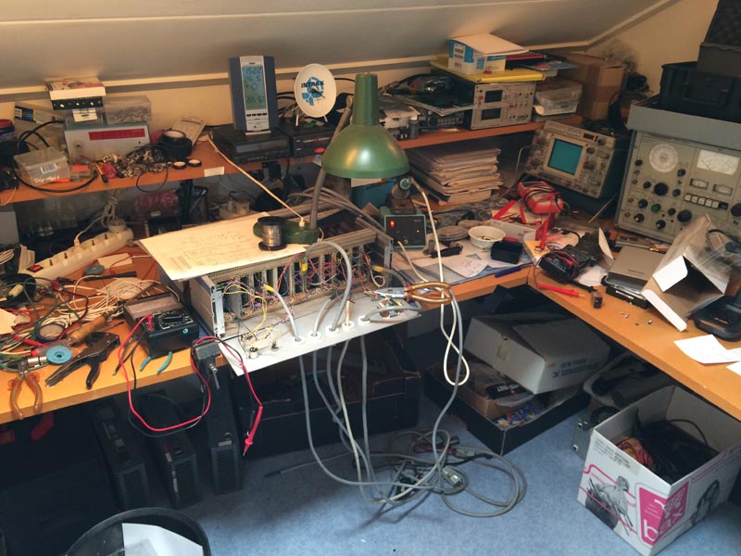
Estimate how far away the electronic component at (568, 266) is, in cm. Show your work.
Edges: (548, 276), (578, 249)
True span ≈ 10.9 cm
Span in pixels = sqrt((578 - 548)^2 + (276 - 249)^2) = 40 px
Focal length ≈ 620 px
Distance = focal length * true span / span in pixels = 620 * 10.9 / 40 = 168.9 cm
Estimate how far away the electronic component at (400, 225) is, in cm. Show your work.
Edges: (382, 227), (426, 227)
True span ≈ 12.1 cm
Span in pixels = 426 - 382 = 44 px
Distance = focal length * true span / span in pixels = 620 * 12.1 / 44 = 170.5 cm
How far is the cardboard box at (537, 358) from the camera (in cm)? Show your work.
Edges: (464, 348), (610, 348)
True span ≈ 51.1 cm
Span in pixels = 610 - 464 = 146 px
Distance = focal length * true span / span in pixels = 620 * 51.1 / 146 = 217.0 cm
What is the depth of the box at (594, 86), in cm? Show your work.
Edges: (594, 56), (594, 120)
True span ≈ 25.8 cm
Span in pixels = 120 - 56 = 64 px
Distance = focal length * true span / span in pixels = 620 * 25.8 / 64 = 249.9 cm
